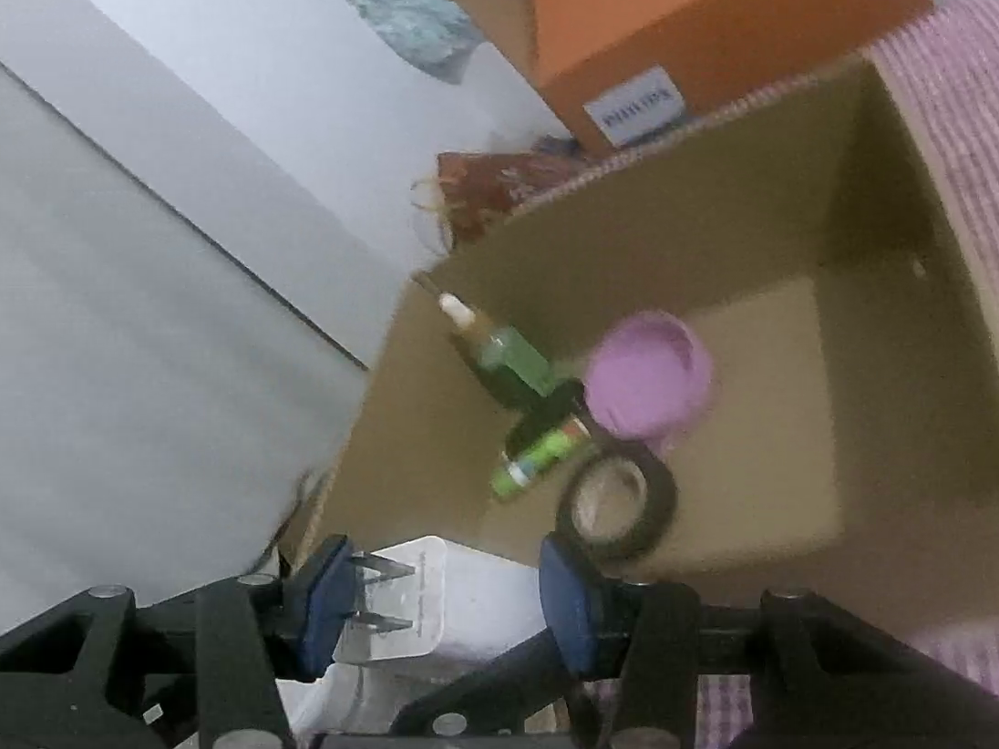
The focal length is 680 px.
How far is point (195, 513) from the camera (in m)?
1.186
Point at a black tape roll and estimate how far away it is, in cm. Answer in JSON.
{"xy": [618, 505], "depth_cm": 34.0}
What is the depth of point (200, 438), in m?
1.211
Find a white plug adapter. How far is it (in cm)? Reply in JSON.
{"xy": [422, 587], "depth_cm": 13.3}
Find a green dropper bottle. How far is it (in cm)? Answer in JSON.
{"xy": [509, 359], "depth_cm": 40.5}
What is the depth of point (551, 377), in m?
0.424
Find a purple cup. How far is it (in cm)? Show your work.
Pixel: (650, 382)
Endpoints: (601, 425), (695, 331)
Size in the image = √((695 − 601)² + (425 − 331)²) = 133 px
True size ≈ 7.1 cm
Distance from the camera = focal length × true size ÷ size in the image = 680 × 7.1 ÷ 133 = 36.3 cm
